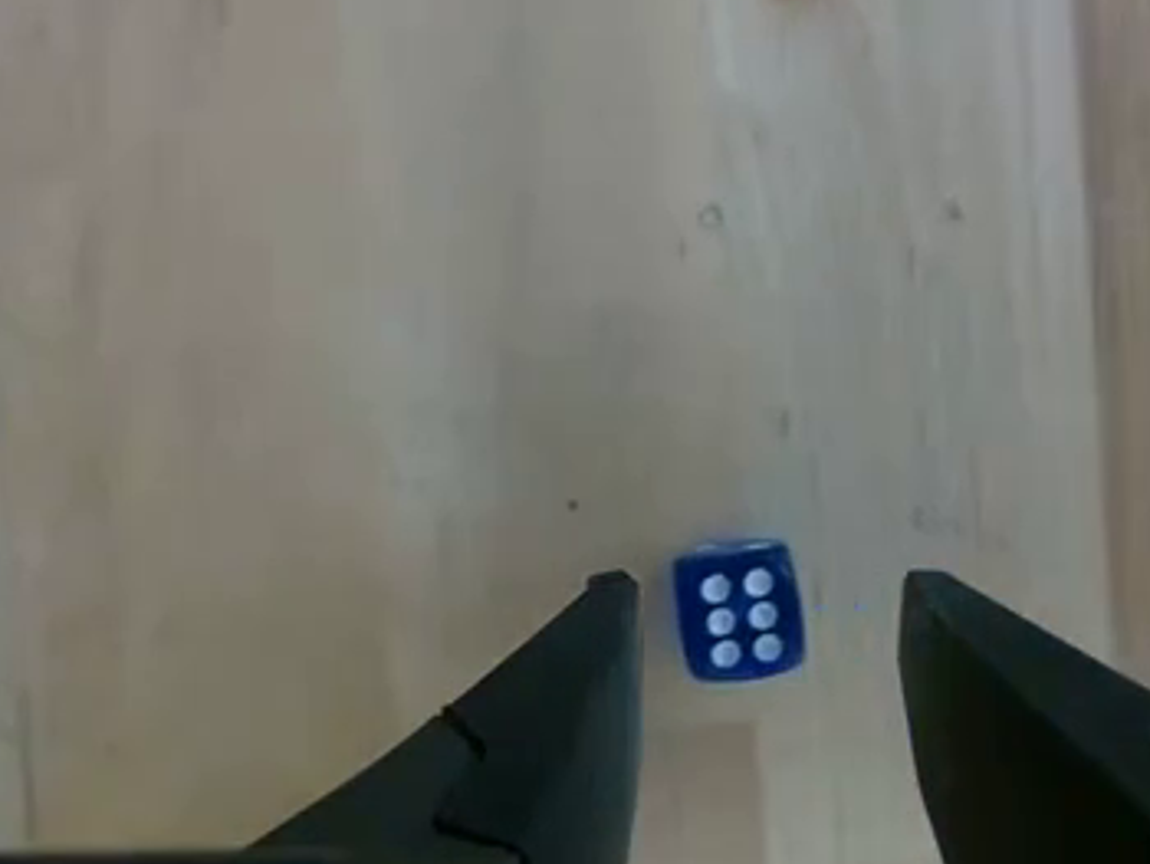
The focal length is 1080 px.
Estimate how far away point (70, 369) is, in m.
0.13
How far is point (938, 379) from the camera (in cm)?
12.9
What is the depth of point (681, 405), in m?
0.13
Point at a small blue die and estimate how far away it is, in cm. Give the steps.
Location: (737, 586)
Edges: (730, 544), (749, 678)
Apparent span = sqrt((749 - 730)^2 + (678 - 544)^2) = 135 px
Actual span ≈ 1.5 cm
Distance = focal length * actual span / apparent span = 1080 * 1.5 / 135 = 12.0 cm
